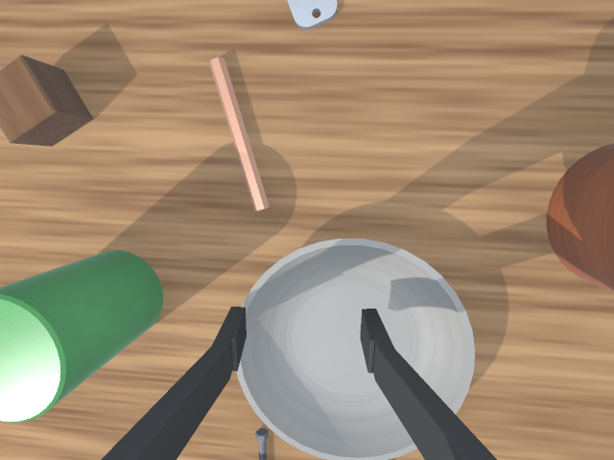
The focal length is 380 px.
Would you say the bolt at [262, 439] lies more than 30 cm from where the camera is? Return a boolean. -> False
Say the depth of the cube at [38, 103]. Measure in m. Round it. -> Looks like 0.16 m.
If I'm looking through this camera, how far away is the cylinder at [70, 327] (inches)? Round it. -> Around 5 in.
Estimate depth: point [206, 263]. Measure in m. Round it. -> It's roughly 0.20 m from the lens.
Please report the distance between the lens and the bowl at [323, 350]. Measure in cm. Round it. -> Roughly 19 cm.
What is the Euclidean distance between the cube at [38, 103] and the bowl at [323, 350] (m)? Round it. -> Estimated: 0.17 m.
